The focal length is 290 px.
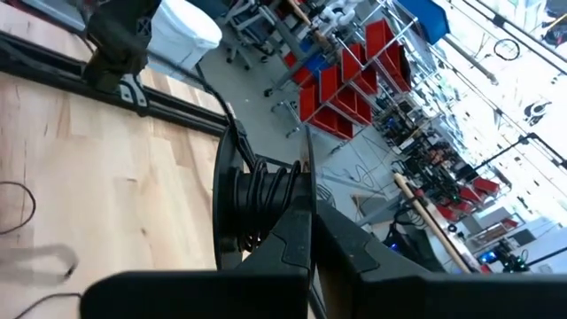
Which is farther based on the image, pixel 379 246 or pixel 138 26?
pixel 138 26

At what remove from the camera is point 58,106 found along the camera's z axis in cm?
45.1

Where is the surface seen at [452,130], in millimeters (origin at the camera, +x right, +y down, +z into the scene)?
(2594, -472, 4412)

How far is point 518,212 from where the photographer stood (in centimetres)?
378.4

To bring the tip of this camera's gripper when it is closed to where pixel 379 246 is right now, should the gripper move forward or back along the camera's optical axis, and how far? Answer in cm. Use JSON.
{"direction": "back", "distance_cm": 4.1}

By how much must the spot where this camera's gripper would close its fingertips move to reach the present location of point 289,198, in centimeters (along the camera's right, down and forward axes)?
(-0.9, -0.4, 0.4)

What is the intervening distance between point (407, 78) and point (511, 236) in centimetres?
250.2

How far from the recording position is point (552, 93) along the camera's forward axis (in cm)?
366.4

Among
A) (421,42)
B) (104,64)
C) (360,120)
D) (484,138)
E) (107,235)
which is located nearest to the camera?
(107,235)

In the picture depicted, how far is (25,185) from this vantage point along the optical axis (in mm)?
349

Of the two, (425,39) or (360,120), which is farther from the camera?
(360,120)

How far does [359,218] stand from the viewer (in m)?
3.308

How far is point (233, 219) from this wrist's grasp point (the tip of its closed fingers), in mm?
32

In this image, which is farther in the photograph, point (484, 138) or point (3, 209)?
point (484, 138)

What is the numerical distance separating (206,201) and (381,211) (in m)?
2.530

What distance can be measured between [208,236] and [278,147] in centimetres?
243.2

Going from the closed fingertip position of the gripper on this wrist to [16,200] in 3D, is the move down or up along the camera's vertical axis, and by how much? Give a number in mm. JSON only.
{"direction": "down", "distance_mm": 28}

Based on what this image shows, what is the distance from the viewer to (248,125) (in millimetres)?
2745

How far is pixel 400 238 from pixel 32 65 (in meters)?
2.587

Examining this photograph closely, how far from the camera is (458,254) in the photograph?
2045 mm

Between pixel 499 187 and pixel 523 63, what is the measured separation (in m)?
1.655

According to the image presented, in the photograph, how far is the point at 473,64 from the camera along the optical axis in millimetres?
4071

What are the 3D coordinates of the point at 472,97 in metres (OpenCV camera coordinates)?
(2.780, -0.949, 4.206)

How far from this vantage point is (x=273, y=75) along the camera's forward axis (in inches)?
169.82

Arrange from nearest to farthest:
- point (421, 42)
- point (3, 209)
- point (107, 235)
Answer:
1. point (3, 209)
2. point (107, 235)
3. point (421, 42)

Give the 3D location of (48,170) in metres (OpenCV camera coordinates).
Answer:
(-0.317, 0.013, 0.380)

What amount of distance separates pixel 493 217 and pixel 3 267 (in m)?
4.804
